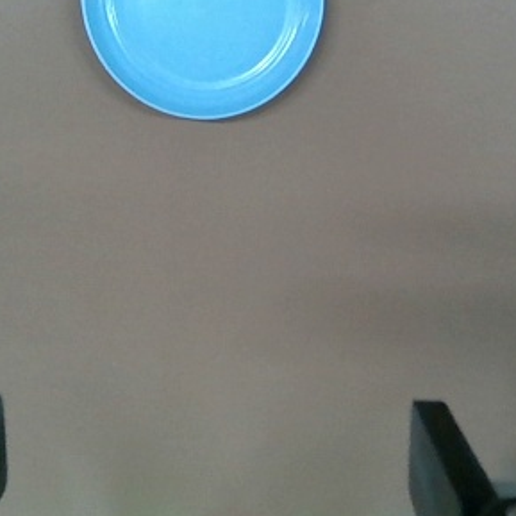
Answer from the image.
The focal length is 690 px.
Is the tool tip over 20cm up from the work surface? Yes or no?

yes

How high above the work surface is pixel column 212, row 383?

0.0cm

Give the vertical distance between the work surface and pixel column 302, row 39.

1.6cm

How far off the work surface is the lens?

60.3cm

